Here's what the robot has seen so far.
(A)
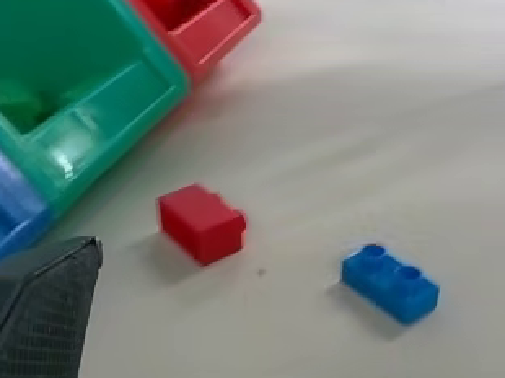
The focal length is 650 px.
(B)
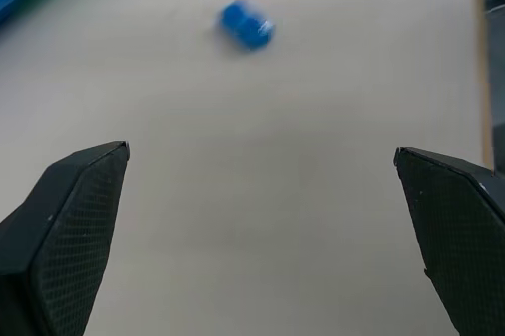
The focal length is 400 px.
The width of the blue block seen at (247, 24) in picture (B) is 1.9 centimeters.
